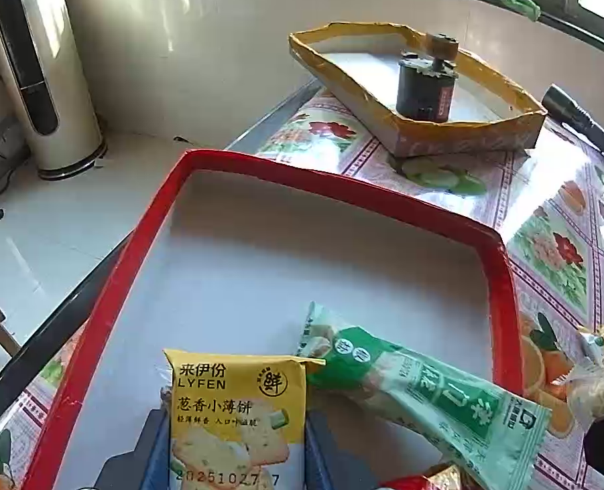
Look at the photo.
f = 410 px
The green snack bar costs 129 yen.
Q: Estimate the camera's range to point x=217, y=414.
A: 10.0 centimeters
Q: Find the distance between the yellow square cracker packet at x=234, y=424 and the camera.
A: 9.9 centimeters
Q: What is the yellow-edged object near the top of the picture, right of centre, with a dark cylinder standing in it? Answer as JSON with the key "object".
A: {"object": "tray"}
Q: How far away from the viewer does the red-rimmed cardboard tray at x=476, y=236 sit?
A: 22.4 centimeters
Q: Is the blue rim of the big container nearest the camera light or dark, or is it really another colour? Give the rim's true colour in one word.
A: Red
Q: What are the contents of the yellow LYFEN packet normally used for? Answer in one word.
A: Eating
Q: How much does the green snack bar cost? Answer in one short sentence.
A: The green snack bar costs 129 yen.
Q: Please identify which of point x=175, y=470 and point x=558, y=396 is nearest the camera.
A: point x=175, y=470
